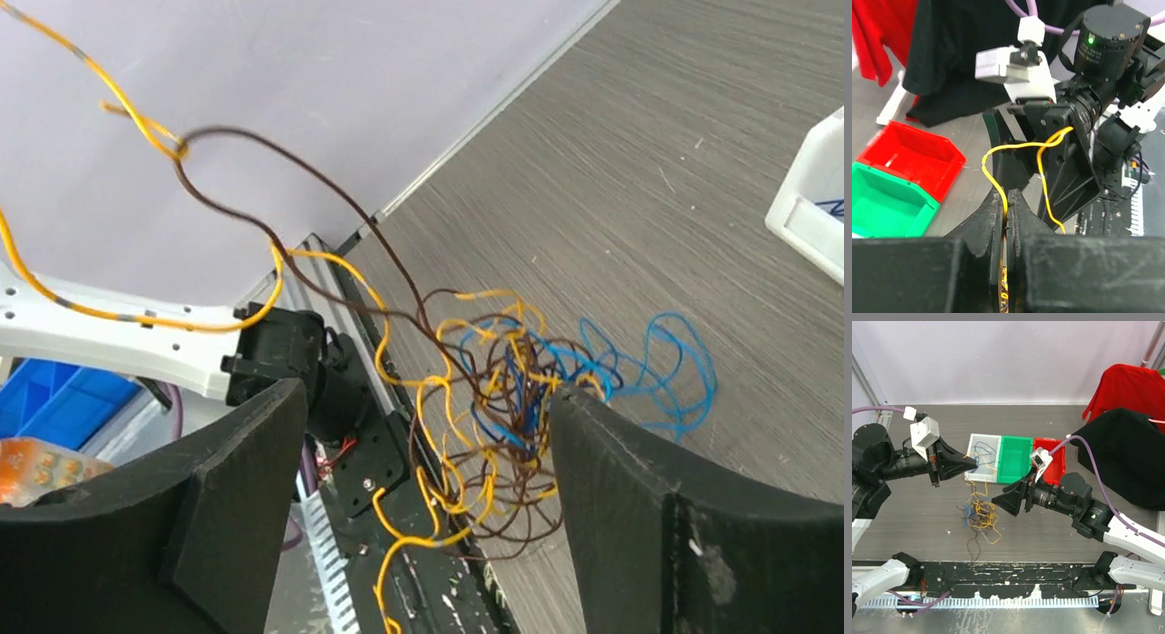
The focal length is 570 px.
(1) How far back from the lens is the spot at pixel (337,447), in meters?
Solution: about 0.53 meters
(2) Does the spot at pixel (837,384) fall at a range of less than 0.7 meters from the camera? Reply YES or NO.
Solution: YES
(3) The spot at pixel (312,43) is how far from the camera, in meters?
Solution: about 0.64 meters
(4) nearer the camera? the spot at pixel (246,194) or the spot at pixel (28,103)
Solution: the spot at pixel (28,103)
